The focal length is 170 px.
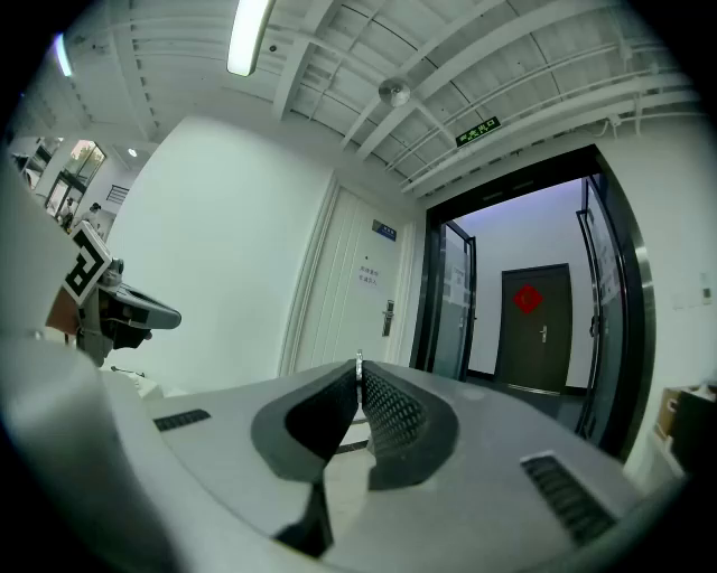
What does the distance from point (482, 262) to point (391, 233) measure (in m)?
2.967

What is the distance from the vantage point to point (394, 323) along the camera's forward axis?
1.478 m

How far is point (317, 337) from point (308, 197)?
1.011 m

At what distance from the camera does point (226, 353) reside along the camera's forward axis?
781 millimetres

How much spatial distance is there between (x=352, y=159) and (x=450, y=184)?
1138 millimetres

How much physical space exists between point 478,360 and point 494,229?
286.1 centimetres

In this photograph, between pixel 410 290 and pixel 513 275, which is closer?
pixel 410 290

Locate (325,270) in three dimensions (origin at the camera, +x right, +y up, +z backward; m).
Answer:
(-0.254, 0.086, -1.199)

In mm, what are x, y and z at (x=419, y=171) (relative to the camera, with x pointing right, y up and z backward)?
(618, 1166, -1548)

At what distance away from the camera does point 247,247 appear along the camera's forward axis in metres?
0.900

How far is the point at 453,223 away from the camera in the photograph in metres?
1.852

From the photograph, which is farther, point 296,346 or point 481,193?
point 481,193

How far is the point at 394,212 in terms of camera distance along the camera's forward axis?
160.7 centimetres

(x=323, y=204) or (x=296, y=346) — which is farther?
(x=323, y=204)

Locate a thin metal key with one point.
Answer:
[360,359]

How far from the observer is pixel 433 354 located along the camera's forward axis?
4.753 feet

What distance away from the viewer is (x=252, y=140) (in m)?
0.906

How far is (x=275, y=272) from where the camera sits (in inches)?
38.77
